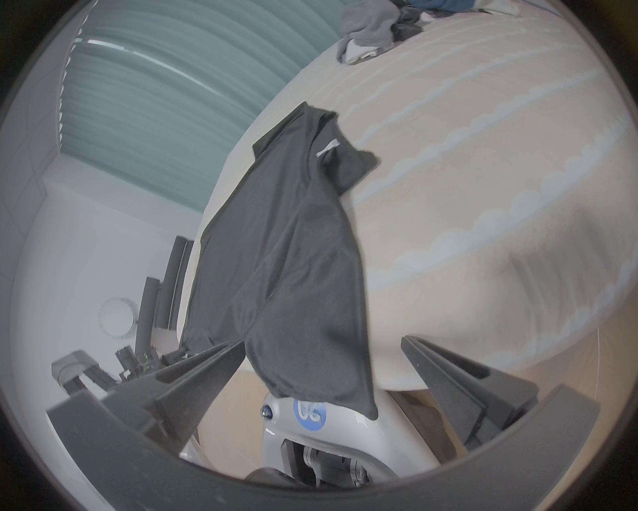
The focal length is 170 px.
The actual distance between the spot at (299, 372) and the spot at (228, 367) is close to 8.0cm.
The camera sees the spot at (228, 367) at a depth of 7.1cm.
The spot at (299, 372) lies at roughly 13.0cm from the camera.
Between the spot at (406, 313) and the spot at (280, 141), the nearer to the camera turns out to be the spot at (406, 313).
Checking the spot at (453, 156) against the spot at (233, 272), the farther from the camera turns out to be the spot at (233, 272).
